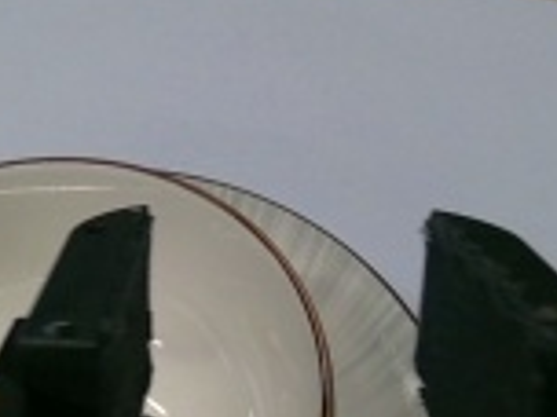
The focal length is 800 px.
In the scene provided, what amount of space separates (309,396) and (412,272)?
114mm

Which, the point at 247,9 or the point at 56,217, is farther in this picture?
the point at 247,9

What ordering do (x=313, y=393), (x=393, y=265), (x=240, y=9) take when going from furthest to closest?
(x=240, y=9)
(x=393, y=265)
(x=313, y=393)

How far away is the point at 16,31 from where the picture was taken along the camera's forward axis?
32.1 centimetres

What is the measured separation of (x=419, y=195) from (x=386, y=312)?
0.242ft

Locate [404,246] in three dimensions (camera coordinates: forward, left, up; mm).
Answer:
(262, -40, -13)

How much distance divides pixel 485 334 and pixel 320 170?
19.9cm

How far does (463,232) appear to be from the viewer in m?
0.10

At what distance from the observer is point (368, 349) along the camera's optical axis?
0.697ft

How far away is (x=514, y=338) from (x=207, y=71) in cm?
24.8

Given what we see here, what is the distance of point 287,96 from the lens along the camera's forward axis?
305 mm

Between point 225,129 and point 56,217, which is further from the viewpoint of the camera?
point 225,129

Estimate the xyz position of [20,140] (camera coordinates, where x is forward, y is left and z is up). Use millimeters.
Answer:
(280, 93, 24)

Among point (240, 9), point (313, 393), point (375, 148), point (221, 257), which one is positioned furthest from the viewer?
point (240, 9)

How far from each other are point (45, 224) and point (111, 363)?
0.361 ft

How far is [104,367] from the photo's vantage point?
7.0cm

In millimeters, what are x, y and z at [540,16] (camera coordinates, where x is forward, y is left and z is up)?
(351, -111, 82)

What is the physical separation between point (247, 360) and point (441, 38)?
0.693 feet

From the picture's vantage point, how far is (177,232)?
0.18 m

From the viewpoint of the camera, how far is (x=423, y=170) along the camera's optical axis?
28.6 cm

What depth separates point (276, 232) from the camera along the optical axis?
8.92 inches

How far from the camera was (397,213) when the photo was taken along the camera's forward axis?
0.890 feet

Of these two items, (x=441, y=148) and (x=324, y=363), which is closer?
(x=324, y=363)
